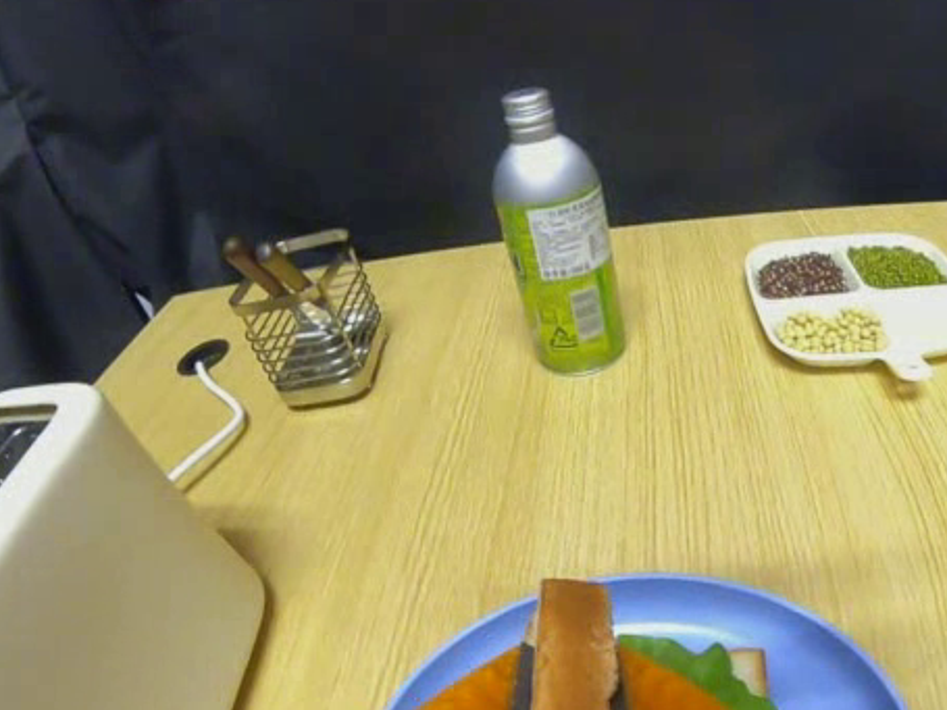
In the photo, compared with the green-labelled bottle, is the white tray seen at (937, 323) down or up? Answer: down
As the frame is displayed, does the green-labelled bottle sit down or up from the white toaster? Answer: up
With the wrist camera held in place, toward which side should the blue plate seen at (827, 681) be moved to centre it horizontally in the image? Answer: left
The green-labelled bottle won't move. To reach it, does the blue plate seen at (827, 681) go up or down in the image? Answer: up
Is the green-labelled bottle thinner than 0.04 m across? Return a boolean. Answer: false
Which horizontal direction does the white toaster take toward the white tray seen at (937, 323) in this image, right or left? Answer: right
